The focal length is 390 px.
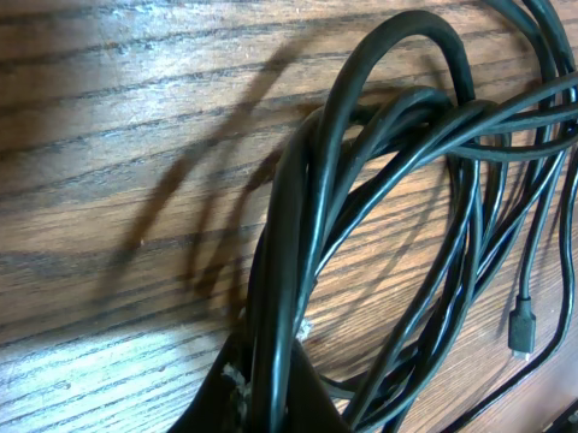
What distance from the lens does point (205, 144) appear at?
8.1cm

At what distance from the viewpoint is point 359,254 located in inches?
4.96

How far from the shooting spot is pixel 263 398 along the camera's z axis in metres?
0.065

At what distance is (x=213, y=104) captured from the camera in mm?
79

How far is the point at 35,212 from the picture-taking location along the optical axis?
0.223ft

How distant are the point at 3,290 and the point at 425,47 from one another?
4.46 inches

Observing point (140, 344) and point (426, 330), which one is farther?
point (426, 330)

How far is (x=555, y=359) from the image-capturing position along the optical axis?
0.336 metres

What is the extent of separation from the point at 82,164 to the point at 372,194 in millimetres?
66

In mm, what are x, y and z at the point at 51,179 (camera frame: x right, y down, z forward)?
(-42, -7, 67)

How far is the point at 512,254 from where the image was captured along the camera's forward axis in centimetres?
19.6

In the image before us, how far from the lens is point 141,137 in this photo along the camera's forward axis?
0.073m

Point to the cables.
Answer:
(414, 181)

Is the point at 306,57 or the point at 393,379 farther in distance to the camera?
the point at 393,379

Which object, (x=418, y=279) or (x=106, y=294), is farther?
(x=418, y=279)

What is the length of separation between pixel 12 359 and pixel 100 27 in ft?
0.217

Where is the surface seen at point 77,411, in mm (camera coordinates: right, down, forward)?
(-50, 46, 89)

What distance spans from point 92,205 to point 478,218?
12.7 centimetres
